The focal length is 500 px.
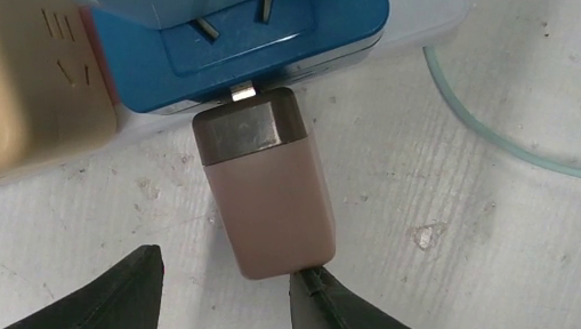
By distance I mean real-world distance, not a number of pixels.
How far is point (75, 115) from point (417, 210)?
5.03 inches

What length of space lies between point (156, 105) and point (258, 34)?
29mm

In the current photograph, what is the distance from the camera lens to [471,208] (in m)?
0.193

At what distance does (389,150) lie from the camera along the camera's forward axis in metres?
0.192

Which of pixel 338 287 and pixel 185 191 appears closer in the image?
pixel 338 287

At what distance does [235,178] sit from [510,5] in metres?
0.125

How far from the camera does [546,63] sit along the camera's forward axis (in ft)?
0.614

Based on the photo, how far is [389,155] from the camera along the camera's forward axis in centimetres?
19.3

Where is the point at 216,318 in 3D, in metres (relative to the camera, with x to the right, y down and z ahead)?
(-0.031, 0.065, 0.202)

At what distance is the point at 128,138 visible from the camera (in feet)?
0.626

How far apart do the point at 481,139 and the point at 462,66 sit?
28mm

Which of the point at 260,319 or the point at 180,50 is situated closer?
the point at 180,50

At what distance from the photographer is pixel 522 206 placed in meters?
0.192

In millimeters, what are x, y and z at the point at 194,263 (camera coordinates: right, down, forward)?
(-40, 41, 200)

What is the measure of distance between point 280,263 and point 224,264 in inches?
3.10

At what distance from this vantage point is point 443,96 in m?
0.190

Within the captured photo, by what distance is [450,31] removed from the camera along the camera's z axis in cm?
18.1

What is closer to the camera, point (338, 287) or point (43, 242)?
point (338, 287)

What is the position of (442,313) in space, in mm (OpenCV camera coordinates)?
(60, 59, 198)

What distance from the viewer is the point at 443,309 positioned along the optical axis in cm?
19.8

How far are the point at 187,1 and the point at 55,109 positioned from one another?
47 mm
